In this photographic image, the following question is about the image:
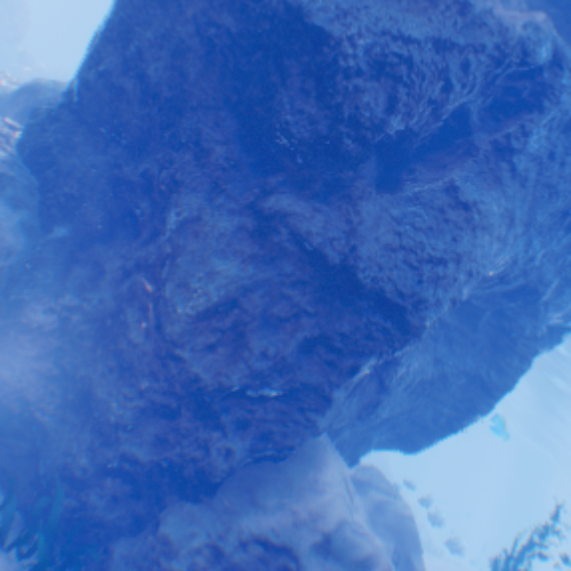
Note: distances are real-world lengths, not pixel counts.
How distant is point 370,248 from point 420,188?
1180 millimetres

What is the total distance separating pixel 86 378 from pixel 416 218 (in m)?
4.52

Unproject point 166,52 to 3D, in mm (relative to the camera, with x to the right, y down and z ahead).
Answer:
(-1492, -3008, 8171)

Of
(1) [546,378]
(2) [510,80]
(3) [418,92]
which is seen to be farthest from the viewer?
(1) [546,378]

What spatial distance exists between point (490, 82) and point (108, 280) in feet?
18.3

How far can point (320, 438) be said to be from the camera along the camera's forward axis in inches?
361

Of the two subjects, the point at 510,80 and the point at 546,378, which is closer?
the point at 510,80

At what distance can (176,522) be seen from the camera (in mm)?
8575

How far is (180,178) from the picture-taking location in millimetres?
8160

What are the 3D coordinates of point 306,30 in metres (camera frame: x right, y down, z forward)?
(0.24, -3.06, 7.32)

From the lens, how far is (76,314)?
8779 mm

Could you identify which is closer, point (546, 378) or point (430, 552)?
point (430, 552)

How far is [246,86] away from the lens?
311 inches

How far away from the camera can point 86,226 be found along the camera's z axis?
942 centimetres

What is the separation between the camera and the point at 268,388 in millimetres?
8227

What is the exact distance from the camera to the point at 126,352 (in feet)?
28.1

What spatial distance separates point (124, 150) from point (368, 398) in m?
4.91

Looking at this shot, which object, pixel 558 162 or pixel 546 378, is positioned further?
pixel 546 378

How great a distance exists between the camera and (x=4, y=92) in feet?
47.0

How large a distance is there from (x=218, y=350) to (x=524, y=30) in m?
5.43

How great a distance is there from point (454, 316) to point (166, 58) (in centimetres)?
600

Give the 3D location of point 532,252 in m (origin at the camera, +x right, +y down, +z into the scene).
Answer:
(3.77, -0.50, 9.33)

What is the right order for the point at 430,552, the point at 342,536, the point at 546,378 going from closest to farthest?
the point at 342,536 < the point at 430,552 < the point at 546,378
